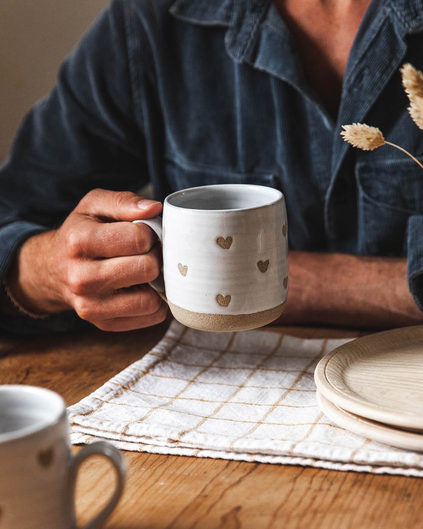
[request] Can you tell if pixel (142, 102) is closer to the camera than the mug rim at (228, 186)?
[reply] no
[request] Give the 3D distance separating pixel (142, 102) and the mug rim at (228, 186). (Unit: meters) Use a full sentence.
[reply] Going straight from pixel (142, 102) to the mug rim at (228, 186) covers 0.333 metres.
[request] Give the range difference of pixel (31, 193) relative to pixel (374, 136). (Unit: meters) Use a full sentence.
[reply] Relative to the camera, pixel (31, 193) is deeper than pixel (374, 136) by 0.334 metres.
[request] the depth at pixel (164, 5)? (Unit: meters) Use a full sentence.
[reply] Pixel (164, 5) appears at a camera distance of 0.932 metres.
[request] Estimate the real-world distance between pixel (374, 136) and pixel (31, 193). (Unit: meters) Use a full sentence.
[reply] Pixel (374, 136) and pixel (31, 193) sit about 0.459 metres from each other.
